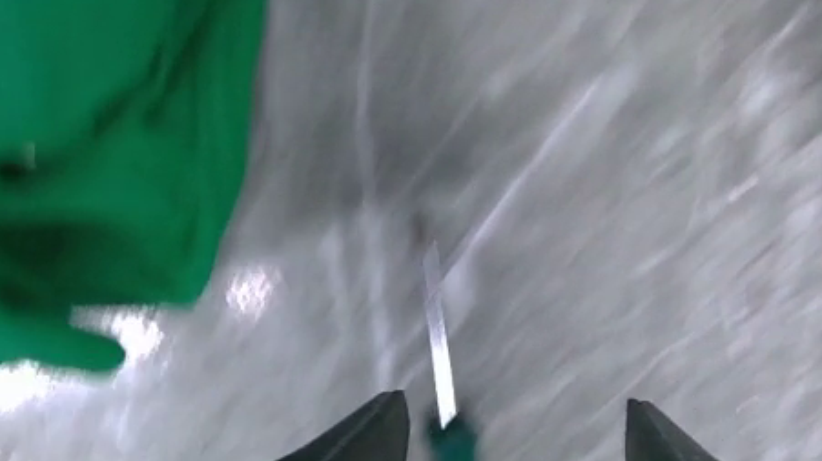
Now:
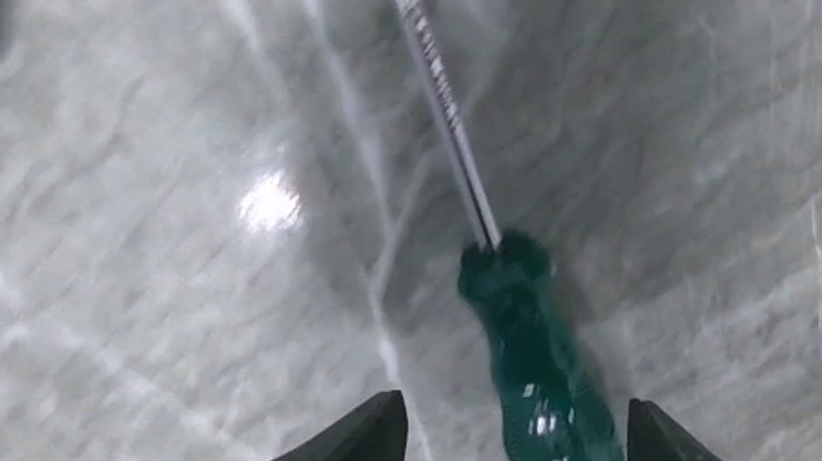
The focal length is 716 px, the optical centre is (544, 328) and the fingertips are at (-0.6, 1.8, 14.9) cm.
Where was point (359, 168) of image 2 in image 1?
[376, 373]
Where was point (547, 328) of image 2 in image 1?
out of view
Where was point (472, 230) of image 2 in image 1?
[433, 408]
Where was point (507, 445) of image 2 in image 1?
out of view
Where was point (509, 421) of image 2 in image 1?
out of view
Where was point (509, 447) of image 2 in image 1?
out of view
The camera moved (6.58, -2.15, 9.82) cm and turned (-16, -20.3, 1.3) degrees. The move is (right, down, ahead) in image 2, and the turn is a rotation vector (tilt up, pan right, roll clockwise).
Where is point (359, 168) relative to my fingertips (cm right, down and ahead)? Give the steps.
Same point in image 1: (376, 373)
Lens distortion: small
Corrected for the turn = (376, 373) rotated by (16, 20.3, -1.3) degrees = (633, 170)
Disparity in x = 633 - 359 = 274 px
Pixels from centre = 633 - 544 = 89 px
Depth = (focal length * move right - pixels from centre * move ahead) / disparity = (716 * 6.58 - 89 * 9.82) / 274 = (4711.28 - 873.98) / 274 = 3837.3 / 274 = 14.0 cm
Right of the camera = (x - centre x) * depth / focal length = (359 - 544) * 14.0 / 716 = -3.6 cm
Down from the camera = (y - centre y) * depth / focal length = (168 - 328) * 14.0 / 716 = -3.1 cm
Offset = (right, down, depth) - fingertips = (-3.6, -3.1, 14.0) - (-0.6, 1.8, 14.9) = (-3.0, -4.9, -0.9) cm
Would closing now pinch that exact spot? no
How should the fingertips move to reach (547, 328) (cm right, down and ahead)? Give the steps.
Same point in image 1: out of view, so can't triangulate
Estimated depth ≈ 15.0 cm
Right of the camera = (x - centre x) * depth / focal length = (547 - 544) * 15.0 / 716 = 0.1 cm
Down from the camera = (y - centre y) * depth / focal length = (328 - 328) * 15.0 / 716 = 0.0 cm
Offset = (right, down, depth) - fingertips = (0.1, 0.0, 15.0) - (-0.6, 1.8, 14.9) = (0.7, -1.8, 0.1) cm
Would closing now pinch that exact spot? maybe
